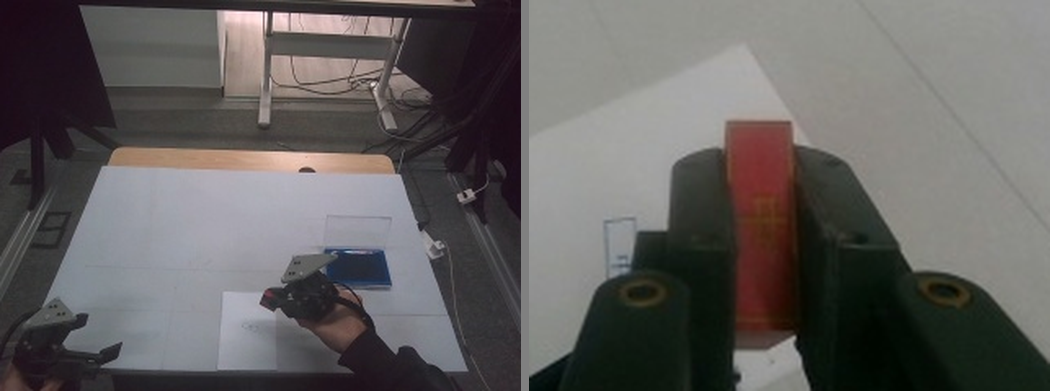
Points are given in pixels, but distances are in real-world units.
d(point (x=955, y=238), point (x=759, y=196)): 0.11 m.
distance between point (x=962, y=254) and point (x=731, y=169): 0.11 m.
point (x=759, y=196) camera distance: 0.10 m.
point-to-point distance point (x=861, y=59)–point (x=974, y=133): 0.05 m.
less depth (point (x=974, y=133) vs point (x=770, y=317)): Point (x=770, y=317).
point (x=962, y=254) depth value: 0.19 m.
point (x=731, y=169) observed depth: 0.10 m.
